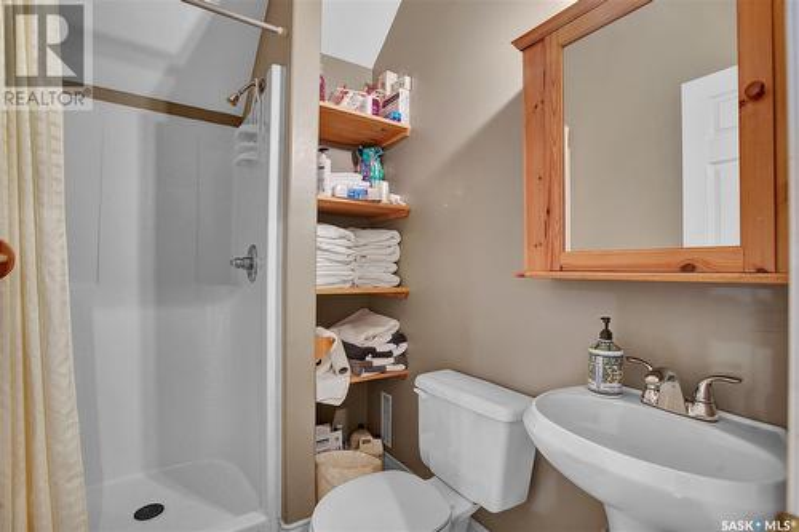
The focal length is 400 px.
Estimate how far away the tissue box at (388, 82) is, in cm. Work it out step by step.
Opposite edges: (391, 71), (382, 91)
Real size ≈ 10.6 cm
Apparent size = √((391 − 382)² + (91 − 71)²) = 22 px
Depth = focal length × real size / apparent size = 400 × 10.6 / 22 = 192.7 cm
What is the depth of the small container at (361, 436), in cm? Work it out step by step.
Opposite edges: (348, 447), (370, 430)
Real size ≈ 13.3 cm
Apparent size = √((370 − 348)² + (447 − 430)²) = 28 px
Depth = focal length × real size / apparent size = 400 × 13.3 / 28 = 190.0 cm
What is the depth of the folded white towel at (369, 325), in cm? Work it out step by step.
Opposite edges: (329, 329), (399, 325)
Real size ≈ 31.8 cm
Apparent size = √((399 − 329)² + (329 − 325)²) = 70 px
Depth = focal length × real size / apparent size = 400 × 31.8 / 70 = 181.7 cm
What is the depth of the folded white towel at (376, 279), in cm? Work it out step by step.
Opposite edges: (353, 279), (400, 280)
Real size ≈ 21.9 cm
Apparent size = √((400 − 353)² + (280 − 279)²) = 47 px
Depth = focal length × real size / apparent size = 400 × 21.9 / 47 = 186.4 cm
